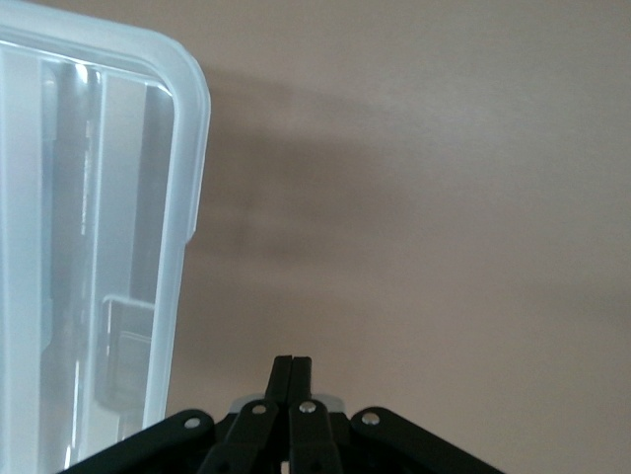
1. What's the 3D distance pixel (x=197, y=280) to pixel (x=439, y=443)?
roughly 0.364 metres
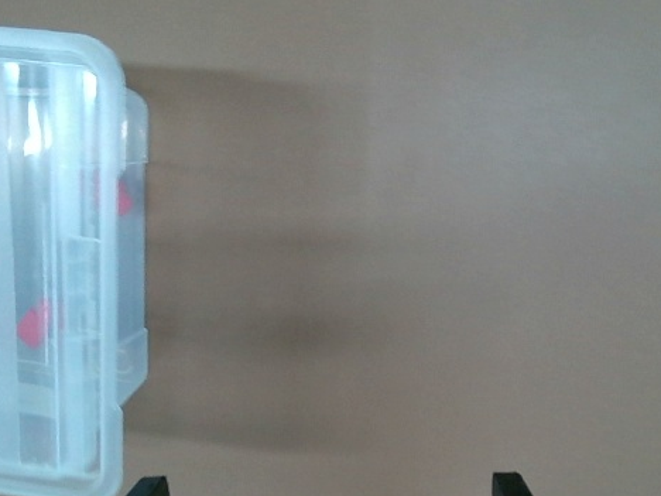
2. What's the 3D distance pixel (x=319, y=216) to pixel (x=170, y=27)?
roughly 0.248 metres
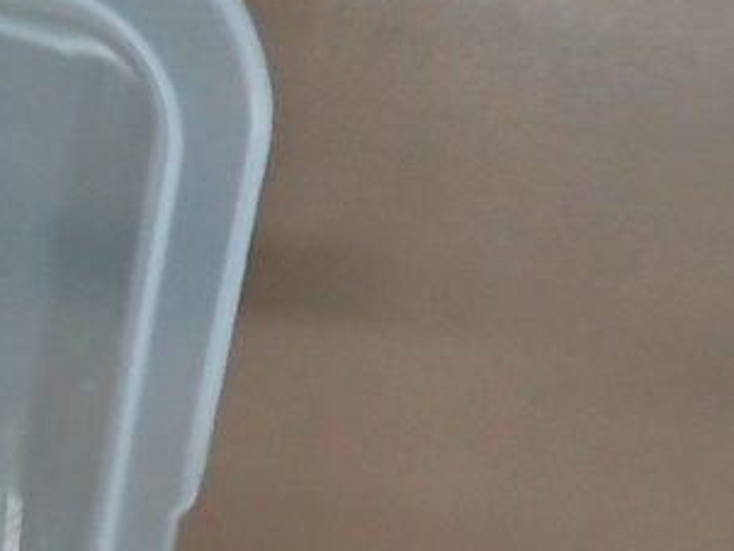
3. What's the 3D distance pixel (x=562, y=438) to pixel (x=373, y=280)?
roughly 0.102 metres
